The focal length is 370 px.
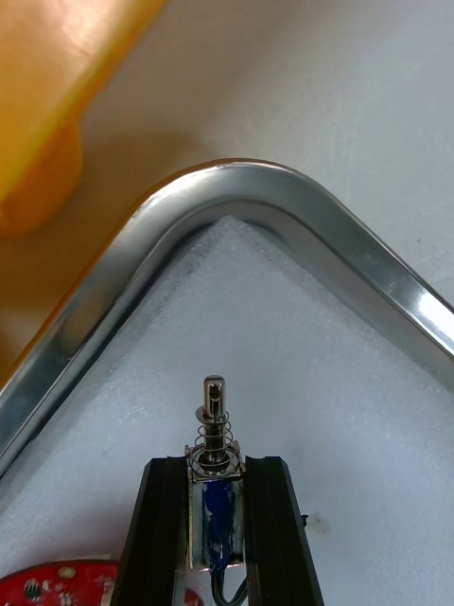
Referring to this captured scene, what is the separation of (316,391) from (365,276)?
0.057 m

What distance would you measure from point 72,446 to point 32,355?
52mm

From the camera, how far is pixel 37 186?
0.365 feet

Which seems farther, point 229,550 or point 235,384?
point 235,384

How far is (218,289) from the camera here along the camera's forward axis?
0.130 metres

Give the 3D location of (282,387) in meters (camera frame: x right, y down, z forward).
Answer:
(0.024, 0.036, 0.142)

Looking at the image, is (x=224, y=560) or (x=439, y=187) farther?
(x=439, y=187)

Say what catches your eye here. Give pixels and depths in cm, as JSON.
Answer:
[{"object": "metal tray", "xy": [311, 203], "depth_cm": 10.1}]

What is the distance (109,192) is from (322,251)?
0.071m

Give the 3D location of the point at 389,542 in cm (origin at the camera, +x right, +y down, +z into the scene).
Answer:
(7.7, 11.1, 16.5)

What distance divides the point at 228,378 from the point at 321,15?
0.415ft

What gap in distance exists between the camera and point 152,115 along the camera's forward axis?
11.9 centimetres

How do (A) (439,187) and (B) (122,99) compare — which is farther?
(A) (439,187)

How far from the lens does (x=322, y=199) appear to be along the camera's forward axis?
3.96 inches

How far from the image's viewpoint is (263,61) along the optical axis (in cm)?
12.0

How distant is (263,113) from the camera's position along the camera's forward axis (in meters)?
0.123

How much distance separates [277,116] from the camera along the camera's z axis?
12.4 cm

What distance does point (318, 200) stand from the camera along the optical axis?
10.1 cm
